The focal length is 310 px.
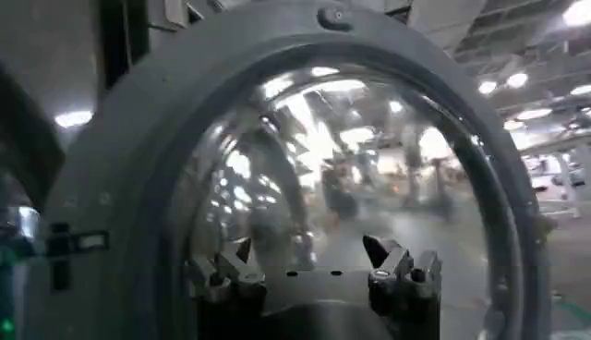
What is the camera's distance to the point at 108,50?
0.340 meters

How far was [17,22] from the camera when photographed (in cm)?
25.0

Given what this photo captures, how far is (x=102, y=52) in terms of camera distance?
0.331m

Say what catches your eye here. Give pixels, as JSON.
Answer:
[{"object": "dryer door", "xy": [120, 139]}]

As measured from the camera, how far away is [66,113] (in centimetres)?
27.1

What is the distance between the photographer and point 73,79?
28.8 cm

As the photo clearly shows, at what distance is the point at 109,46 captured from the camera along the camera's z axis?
0.343 m

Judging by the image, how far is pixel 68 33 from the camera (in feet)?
0.961

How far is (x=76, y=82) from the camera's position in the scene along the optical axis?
0.949 ft
